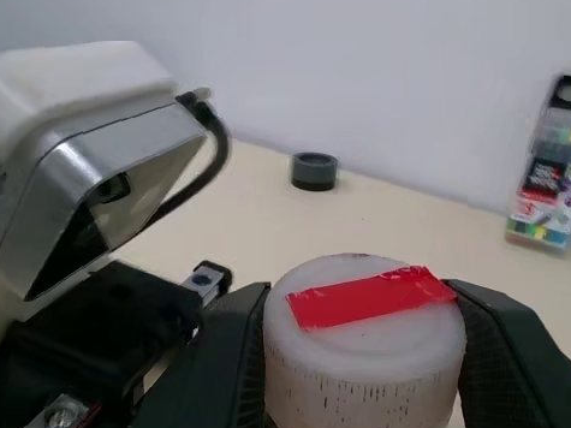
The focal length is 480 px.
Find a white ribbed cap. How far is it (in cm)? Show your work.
Pixel: (360, 393)
Endpoints: (267, 361), (461, 361)
Size in pixels = 461 - 267 = 194 px
Real size: about 3.4 cm
Depth = focal length * real size / size in pixels = 480 * 3.4 / 194 = 8.4 cm
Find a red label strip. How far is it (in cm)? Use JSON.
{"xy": [408, 287], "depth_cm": 9.3}
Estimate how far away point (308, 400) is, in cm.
8.3
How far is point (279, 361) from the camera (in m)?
0.08
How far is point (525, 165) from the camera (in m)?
0.61
